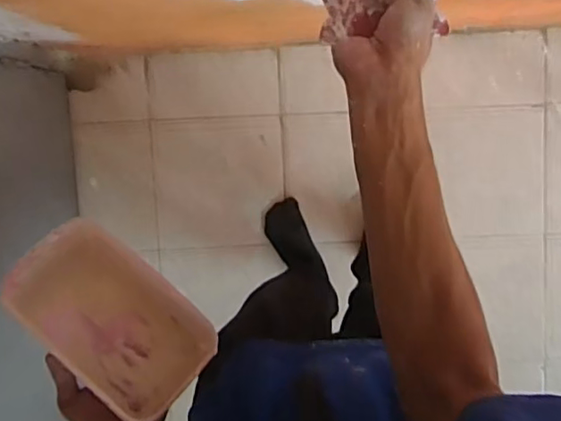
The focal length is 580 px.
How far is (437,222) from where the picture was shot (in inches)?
16.60

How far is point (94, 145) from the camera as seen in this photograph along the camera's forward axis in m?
1.283

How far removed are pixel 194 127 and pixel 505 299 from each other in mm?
819

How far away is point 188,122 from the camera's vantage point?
4.152 feet

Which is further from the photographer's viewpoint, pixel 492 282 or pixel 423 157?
pixel 492 282

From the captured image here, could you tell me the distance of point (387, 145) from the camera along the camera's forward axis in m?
0.421

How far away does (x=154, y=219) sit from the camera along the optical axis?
1.305m

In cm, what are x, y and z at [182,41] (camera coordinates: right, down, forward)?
(-17.8, -30.7, 104.4)

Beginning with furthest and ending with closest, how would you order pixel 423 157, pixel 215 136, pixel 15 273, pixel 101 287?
pixel 215 136 → pixel 101 287 → pixel 15 273 → pixel 423 157

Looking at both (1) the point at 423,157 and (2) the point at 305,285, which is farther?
(2) the point at 305,285

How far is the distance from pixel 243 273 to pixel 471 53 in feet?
2.258

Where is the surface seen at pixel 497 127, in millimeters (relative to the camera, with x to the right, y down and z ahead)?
(482, -185, 1288)

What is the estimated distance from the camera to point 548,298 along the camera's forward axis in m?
1.369

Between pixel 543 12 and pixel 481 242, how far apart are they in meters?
0.514

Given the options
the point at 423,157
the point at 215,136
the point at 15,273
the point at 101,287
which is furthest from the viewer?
the point at 215,136

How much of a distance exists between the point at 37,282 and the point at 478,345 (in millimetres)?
374

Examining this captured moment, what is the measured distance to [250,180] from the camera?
129.2cm

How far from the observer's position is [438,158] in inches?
50.76

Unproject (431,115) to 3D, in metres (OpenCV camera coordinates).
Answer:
(0.329, -0.208, 1.264)

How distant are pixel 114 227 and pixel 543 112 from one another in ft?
3.241

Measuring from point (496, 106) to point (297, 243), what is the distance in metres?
0.532

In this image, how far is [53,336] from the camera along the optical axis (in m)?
0.532
